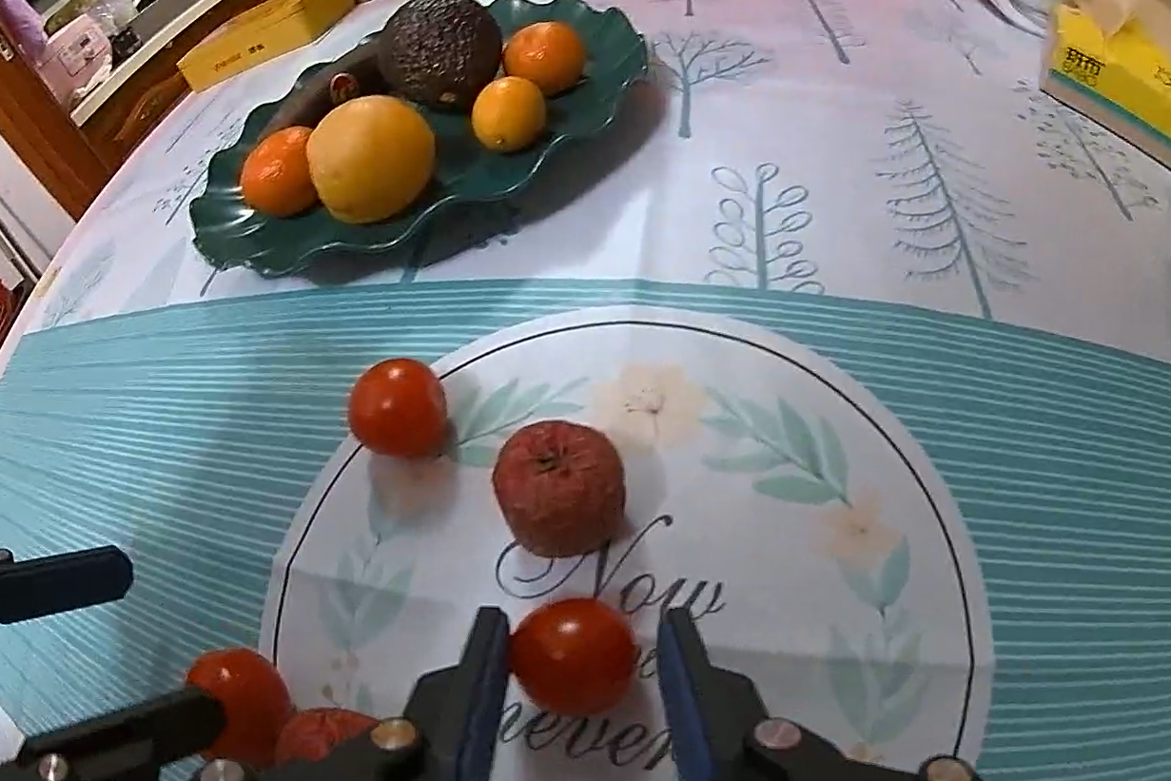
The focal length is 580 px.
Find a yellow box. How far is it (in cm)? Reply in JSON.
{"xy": [265, 32], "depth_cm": 37.1}
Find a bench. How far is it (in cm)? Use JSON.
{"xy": [912, 132], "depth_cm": 19.8}
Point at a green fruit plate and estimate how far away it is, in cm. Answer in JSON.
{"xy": [580, 102], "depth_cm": 21.9}
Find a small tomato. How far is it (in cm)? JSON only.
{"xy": [572, 655], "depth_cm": 11.0}
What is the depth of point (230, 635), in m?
0.155
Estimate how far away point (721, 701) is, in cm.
9.0
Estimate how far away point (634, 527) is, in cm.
14.8
